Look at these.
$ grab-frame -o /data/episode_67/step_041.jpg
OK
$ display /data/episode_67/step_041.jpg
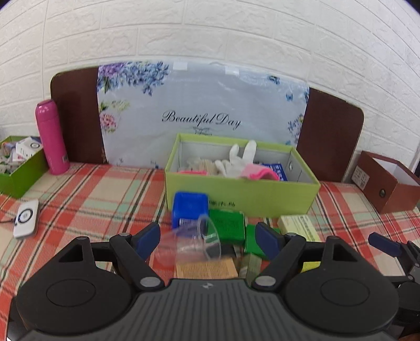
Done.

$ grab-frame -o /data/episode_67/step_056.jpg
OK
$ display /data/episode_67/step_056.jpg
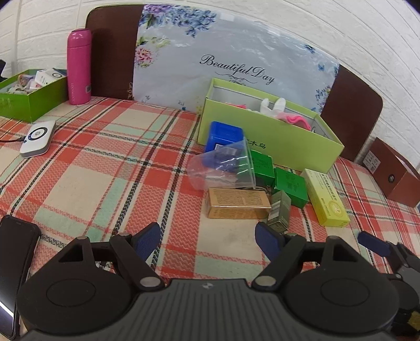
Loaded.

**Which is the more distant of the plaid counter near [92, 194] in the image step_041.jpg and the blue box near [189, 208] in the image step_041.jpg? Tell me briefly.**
The plaid counter is farther.

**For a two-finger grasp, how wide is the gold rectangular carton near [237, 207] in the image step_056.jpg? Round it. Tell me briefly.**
Looks like 4cm.

